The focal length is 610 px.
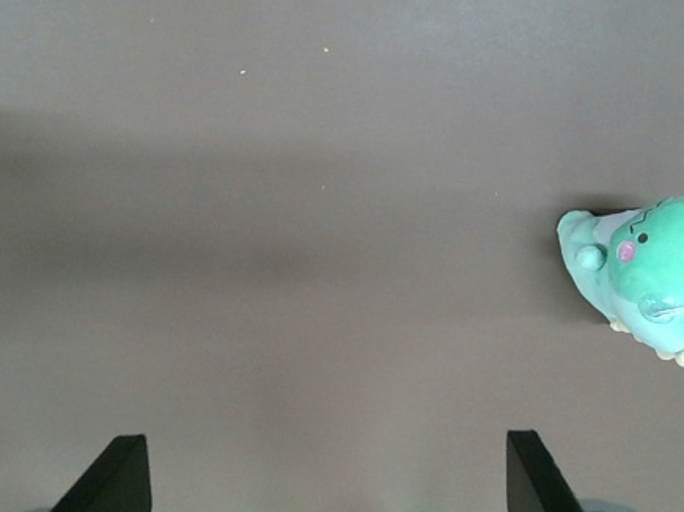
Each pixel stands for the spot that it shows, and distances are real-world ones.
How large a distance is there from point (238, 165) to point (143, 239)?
130 mm

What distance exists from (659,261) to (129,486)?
1.392ft

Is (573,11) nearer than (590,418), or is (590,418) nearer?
(573,11)

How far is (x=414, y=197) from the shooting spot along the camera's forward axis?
614 mm

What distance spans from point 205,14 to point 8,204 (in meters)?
0.288

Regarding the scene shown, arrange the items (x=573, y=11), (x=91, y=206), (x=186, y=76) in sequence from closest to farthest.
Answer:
(x=573, y=11) → (x=186, y=76) → (x=91, y=206)

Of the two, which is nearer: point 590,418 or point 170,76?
point 170,76

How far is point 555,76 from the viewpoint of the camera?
0.570 meters

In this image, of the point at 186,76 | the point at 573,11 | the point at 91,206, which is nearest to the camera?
the point at 573,11

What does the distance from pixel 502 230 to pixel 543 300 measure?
0.091 m

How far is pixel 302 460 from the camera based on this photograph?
0.716 m

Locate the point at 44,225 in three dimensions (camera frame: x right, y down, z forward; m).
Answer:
(-0.311, -0.033, 0.648)

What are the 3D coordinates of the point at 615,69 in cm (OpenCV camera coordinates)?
(26.4, -18.0, 56.4)

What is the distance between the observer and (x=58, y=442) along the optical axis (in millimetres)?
727

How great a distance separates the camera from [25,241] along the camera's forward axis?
2.147ft

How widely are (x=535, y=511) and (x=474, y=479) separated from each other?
24.78 inches

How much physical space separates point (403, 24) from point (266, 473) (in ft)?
1.704

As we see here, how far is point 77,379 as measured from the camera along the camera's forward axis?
0.701 metres

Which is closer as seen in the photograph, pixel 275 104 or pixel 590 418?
pixel 275 104

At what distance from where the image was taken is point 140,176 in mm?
625

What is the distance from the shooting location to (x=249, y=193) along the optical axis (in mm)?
624

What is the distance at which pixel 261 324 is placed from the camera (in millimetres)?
666

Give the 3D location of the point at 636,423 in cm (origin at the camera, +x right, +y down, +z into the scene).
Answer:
(33.0, 18.8, 67.6)
